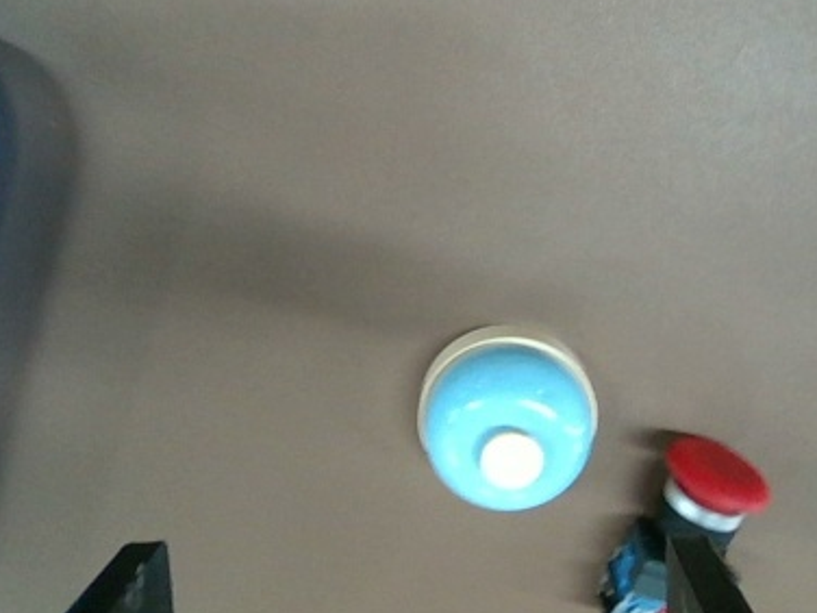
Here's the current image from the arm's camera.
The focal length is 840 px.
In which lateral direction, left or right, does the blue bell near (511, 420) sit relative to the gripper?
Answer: Right
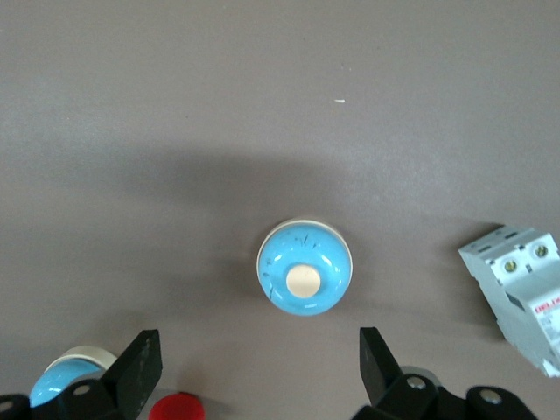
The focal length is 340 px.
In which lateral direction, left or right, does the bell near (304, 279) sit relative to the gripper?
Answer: Right
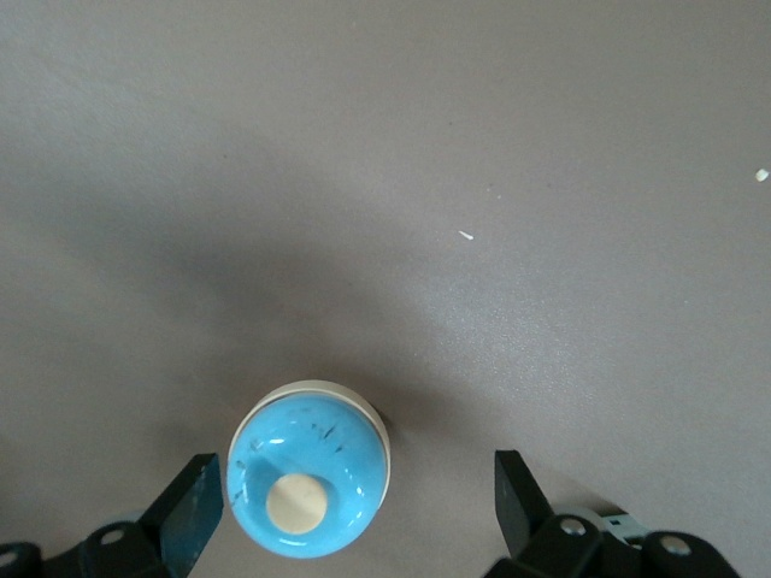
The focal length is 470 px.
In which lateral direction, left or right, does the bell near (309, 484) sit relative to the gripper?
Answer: Left
